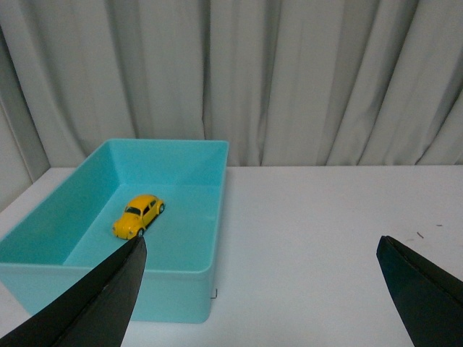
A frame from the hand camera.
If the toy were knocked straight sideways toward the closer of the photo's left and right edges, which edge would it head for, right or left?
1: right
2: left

2

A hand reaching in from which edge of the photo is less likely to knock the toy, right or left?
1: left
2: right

2

